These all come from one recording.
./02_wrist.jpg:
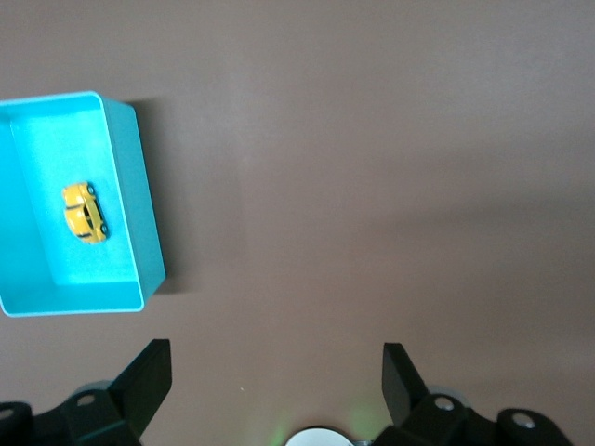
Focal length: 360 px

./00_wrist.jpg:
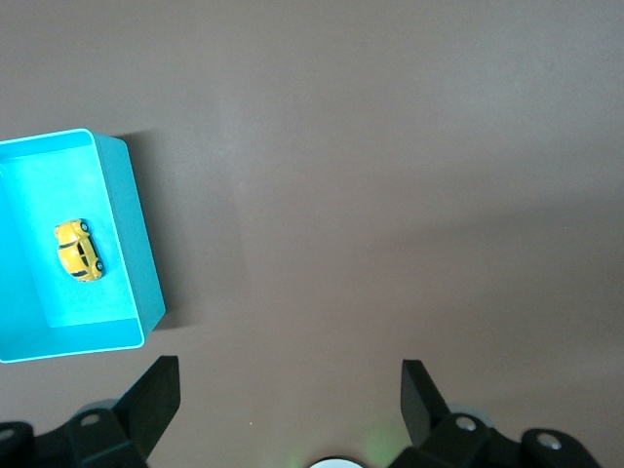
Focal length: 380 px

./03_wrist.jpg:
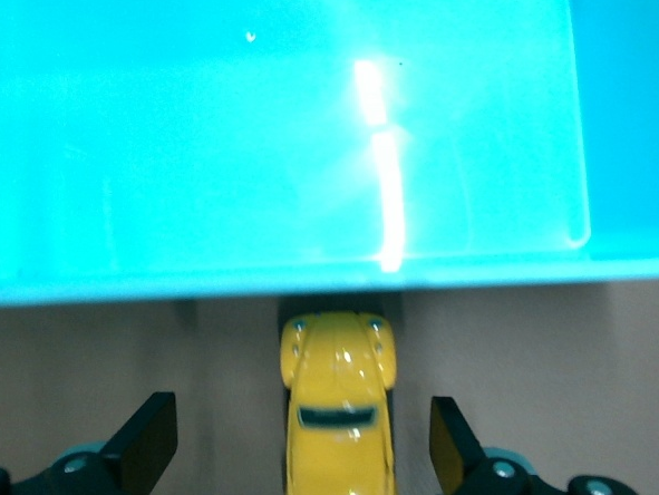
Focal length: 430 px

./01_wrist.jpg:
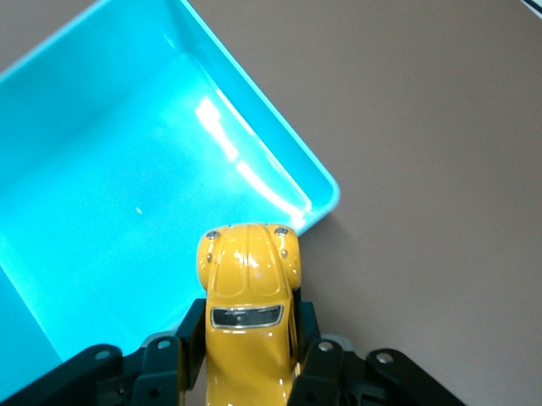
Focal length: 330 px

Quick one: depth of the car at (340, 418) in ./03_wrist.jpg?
approx. 159 millimetres

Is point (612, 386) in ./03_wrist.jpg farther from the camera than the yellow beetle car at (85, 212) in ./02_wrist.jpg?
no

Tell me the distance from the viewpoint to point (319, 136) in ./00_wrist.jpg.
approx. 585 millimetres

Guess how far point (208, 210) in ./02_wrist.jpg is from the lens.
approx. 606 millimetres

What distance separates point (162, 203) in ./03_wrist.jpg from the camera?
approx. 197 millimetres

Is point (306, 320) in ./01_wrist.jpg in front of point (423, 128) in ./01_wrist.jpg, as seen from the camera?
yes

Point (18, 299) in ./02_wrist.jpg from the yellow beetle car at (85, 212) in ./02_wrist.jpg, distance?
approx. 184 millimetres

